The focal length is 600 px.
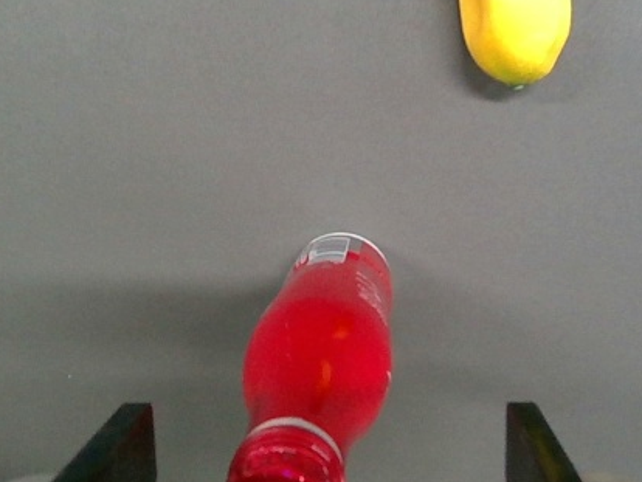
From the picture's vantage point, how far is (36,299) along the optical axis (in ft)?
1.106

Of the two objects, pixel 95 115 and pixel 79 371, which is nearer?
pixel 95 115

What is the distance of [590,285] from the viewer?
0.309 metres

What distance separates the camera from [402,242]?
31.2 cm

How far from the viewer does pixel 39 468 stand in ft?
1.186

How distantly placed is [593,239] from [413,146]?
0.106 m

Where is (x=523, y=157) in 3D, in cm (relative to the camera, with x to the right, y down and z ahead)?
(10.3, -4.3, 29.6)

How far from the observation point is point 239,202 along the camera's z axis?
0.314m

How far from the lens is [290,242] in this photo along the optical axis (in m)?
0.317

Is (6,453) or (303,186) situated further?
(6,453)

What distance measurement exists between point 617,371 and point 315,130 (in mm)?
208

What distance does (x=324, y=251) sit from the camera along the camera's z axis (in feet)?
0.917

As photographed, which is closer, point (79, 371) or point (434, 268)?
point (434, 268)

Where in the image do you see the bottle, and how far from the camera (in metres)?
(317, 382), 0.172 metres

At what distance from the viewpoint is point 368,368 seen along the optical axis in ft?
0.621

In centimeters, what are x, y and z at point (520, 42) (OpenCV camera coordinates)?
(8.5, -8.5, 24.5)

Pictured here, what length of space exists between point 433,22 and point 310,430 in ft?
0.701

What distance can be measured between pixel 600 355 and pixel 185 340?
22.6 cm
